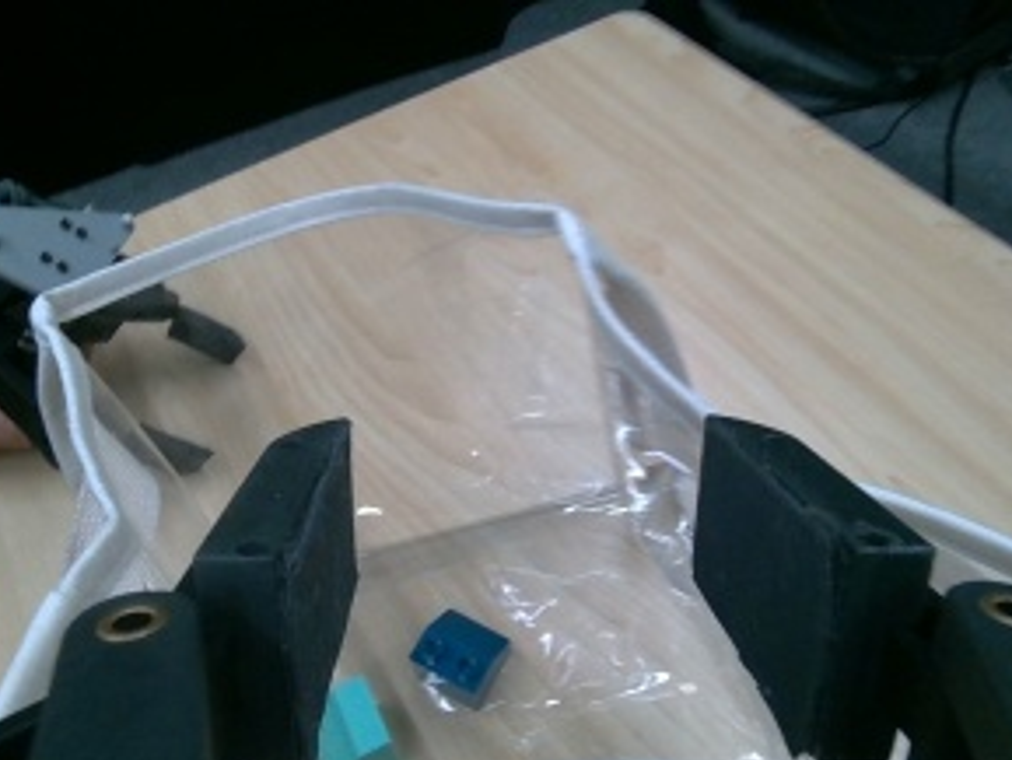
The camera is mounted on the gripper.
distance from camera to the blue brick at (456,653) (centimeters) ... 31.4
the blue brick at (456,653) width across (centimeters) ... 3.3
